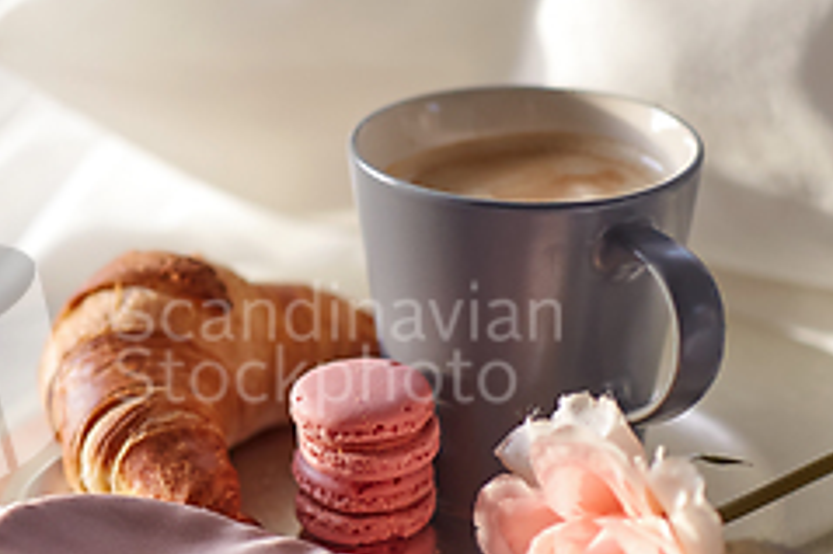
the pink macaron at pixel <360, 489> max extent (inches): 1.4
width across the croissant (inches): 3.8
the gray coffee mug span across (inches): 3.8
